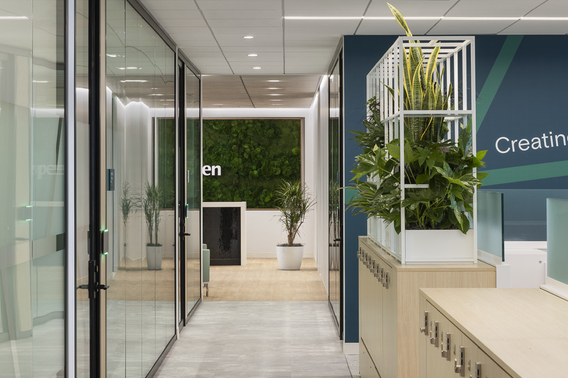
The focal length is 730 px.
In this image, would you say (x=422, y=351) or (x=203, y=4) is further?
(x=203, y=4)

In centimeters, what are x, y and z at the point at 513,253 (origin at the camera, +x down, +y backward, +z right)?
(47, -526, 166)

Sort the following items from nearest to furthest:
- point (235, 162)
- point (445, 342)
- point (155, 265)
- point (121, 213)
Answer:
point (445, 342), point (121, 213), point (155, 265), point (235, 162)

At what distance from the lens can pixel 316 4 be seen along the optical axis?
526cm

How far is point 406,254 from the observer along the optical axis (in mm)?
3831

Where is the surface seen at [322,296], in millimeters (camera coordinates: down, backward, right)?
(1447, -9763, 518)

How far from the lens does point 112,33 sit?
4.27m

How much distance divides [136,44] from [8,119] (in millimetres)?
2418

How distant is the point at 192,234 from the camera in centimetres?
871

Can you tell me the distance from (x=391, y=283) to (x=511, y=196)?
307cm

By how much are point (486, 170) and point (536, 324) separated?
4.46 metres

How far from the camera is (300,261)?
1263cm

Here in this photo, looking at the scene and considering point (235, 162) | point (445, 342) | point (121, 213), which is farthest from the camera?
point (235, 162)

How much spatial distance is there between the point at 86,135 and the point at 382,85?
1.93 m

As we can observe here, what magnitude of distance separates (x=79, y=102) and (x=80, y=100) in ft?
0.11

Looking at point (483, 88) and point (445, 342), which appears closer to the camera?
point (445, 342)

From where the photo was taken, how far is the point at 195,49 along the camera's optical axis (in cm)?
713

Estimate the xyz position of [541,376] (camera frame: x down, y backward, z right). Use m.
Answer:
(0.44, -1.69, 0.60)

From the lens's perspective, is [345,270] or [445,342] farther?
[345,270]

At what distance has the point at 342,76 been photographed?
6656 millimetres

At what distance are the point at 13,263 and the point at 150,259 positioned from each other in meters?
2.80

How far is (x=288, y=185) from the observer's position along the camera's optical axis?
43.0ft

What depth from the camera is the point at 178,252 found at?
293 inches
